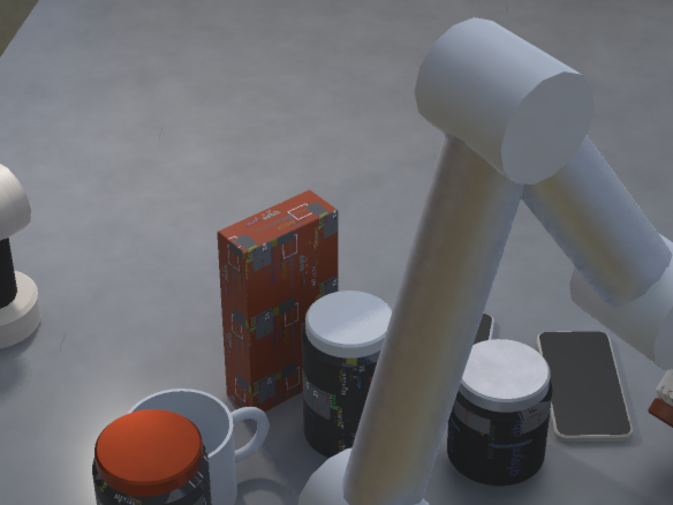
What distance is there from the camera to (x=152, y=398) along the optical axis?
4.084ft

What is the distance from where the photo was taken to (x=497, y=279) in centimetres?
149.5

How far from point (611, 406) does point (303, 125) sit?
0.557 m

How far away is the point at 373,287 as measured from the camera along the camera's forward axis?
1485 mm

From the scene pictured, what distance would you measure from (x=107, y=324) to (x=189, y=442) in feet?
1.178

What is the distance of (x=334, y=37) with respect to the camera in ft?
6.188

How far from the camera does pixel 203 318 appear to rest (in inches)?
56.94

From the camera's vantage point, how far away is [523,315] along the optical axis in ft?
4.759

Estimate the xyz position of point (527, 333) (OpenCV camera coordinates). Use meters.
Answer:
(0.182, 0.078, 1.429)

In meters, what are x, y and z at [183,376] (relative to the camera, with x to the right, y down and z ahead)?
(-0.141, 0.114, 1.380)

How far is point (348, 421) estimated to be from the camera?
4.123ft

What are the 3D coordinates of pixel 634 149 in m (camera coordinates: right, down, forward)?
(0.335, -0.116, 1.683)

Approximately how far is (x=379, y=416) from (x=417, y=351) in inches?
2.31

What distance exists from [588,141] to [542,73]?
81 millimetres

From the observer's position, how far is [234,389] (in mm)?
1340

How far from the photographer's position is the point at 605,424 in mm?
1317

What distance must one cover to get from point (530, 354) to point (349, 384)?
0.508 feet
